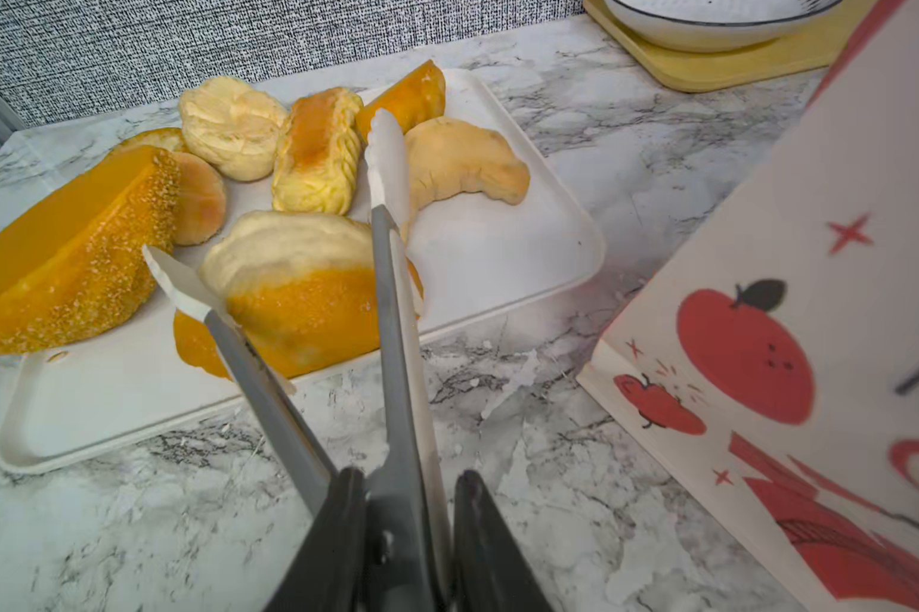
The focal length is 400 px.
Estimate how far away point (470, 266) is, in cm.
25.8
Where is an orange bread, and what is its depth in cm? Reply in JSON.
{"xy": [58, 280], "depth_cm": 21.1}
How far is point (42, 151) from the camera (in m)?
0.42
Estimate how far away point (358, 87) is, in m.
0.42
